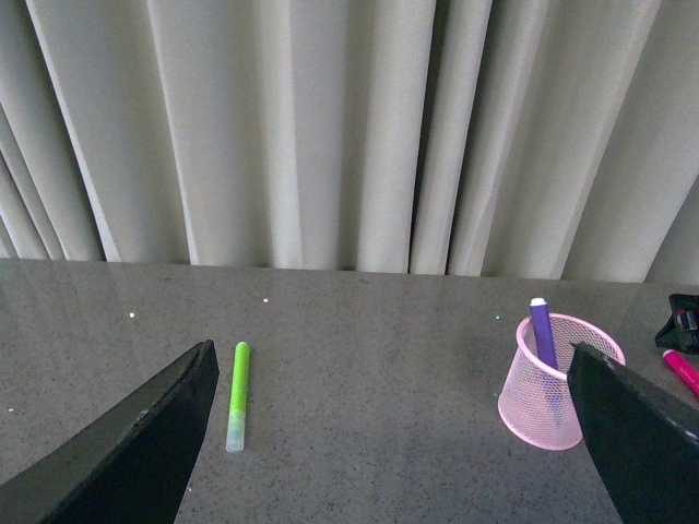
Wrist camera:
**Question:** Am I, at my fingertips, closer than 50 centimetres to the green marker at (238, 390)? Return a boolean.
**Answer:** True

**Question:** Is the purple pen at (537, 306) positioned to the left or right of the gripper in this frame? Reply in plain English.
**Answer:** The purple pen at (537, 306) is positioned to the gripper's right.

**Question:** With 60 centimetres more along my pointing direction, would I still be short of the purple pen at (537, 306)? Return a boolean.
**Answer:** False

